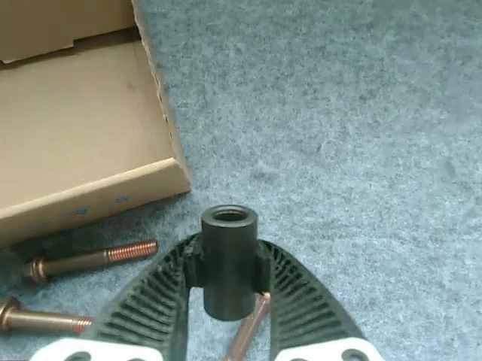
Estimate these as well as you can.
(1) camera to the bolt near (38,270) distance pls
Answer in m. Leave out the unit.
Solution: 0.195
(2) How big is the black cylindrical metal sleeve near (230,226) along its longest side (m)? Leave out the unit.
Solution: 0.040
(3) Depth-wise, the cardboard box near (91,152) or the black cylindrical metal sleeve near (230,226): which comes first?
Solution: black cylindrical metal sleeve
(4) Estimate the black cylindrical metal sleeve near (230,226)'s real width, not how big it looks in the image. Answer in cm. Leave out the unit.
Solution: 1.7
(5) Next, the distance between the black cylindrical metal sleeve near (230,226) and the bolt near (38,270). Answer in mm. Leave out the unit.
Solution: 148
